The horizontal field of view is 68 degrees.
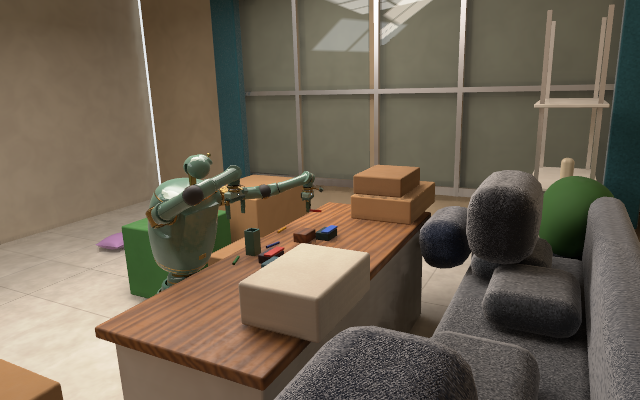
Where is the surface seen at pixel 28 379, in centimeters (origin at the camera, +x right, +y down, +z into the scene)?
(-122.7, 75.6, 198.7)

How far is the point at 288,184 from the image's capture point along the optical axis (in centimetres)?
297.1

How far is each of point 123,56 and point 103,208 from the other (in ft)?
6.981

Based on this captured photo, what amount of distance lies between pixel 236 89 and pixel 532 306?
462.8cm

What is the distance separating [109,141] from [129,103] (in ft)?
2.115

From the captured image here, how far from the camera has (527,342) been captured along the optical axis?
207.4 cm

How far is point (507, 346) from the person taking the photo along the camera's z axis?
5.660 feet

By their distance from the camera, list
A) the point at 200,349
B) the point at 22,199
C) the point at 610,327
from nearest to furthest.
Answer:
the point at 610,327
the point at 200,349
the point at 22,199

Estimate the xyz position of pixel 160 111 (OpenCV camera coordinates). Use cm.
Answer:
(-230.6, -128.0, 682.5)

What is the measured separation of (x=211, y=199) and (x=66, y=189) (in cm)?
425.8

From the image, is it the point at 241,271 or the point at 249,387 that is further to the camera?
the point at 241,271

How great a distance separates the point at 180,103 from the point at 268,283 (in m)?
5.420

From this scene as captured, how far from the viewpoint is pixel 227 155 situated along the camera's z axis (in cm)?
614.7

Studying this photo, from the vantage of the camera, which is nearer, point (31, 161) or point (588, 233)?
point (588, 233)

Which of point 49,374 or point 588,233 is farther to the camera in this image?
point 49,374

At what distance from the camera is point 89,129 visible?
6192 mm

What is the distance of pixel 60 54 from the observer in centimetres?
575.4

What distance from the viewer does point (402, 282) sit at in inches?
116.19

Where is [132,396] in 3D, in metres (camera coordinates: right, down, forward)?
(-0.767, 0.803, 1.930)

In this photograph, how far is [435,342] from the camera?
4.096 feet

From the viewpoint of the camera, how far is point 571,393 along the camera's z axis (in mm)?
1735

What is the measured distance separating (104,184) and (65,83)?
1.394m

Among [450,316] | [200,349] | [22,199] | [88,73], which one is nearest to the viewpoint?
[200,349]
